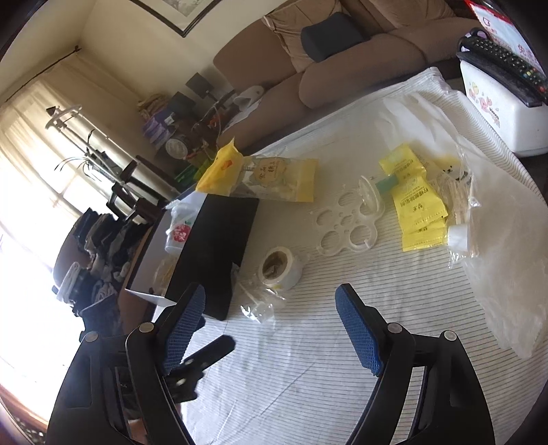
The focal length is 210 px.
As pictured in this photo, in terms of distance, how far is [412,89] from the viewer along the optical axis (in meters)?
0.277

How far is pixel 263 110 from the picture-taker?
98.1cm

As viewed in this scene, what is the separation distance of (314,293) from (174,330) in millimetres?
210

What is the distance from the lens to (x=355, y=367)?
0.547 feet

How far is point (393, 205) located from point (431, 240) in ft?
0.265

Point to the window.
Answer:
(31,192)

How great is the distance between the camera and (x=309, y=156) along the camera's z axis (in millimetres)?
428

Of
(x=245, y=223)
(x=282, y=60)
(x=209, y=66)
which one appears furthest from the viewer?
(x=209, y=66)

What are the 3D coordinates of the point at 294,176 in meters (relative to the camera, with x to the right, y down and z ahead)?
(0.042, -0.084, 0.346)

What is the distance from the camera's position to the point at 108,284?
34.07 inches

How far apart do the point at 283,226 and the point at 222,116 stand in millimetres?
1226

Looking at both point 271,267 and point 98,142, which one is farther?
point 98,142

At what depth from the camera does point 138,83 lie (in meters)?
1.468

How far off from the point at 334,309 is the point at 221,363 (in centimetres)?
20.0

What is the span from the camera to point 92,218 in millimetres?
963

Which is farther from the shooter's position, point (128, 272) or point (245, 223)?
point (128, 272)

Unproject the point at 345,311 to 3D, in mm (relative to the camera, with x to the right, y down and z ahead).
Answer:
(39, 43, 96)

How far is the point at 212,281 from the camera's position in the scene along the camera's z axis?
0.329m
